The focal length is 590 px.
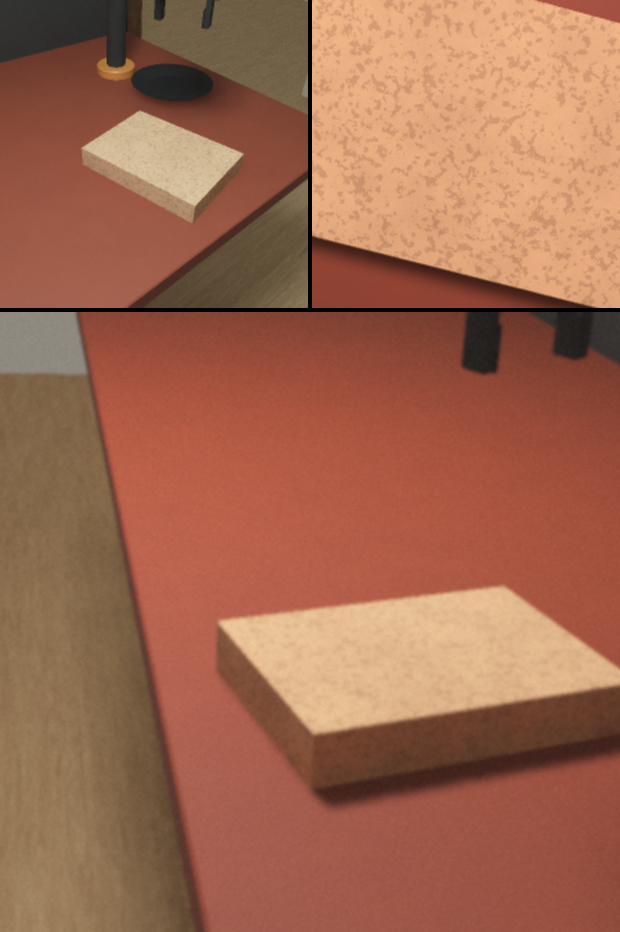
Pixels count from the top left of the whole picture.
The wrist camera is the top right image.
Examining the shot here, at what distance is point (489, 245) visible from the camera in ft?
1.07

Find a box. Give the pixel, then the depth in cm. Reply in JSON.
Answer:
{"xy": [486, 131], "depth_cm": 32.0}

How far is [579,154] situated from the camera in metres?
0.32

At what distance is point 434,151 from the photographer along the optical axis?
1.059 feet

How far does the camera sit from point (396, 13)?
31.5 centimetres

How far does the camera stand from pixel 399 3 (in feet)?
1.03
